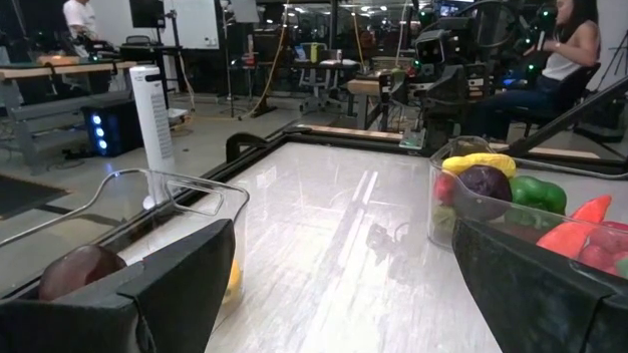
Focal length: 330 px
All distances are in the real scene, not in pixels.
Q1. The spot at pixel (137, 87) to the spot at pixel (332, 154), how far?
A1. 1.72 m

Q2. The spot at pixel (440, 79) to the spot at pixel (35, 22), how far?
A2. 4.62 m

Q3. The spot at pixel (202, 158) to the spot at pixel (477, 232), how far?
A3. 3.28 m

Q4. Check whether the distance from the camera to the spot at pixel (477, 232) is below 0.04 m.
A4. Nope

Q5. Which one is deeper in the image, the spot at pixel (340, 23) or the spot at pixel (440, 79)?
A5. The spot at pixel (340, 23)

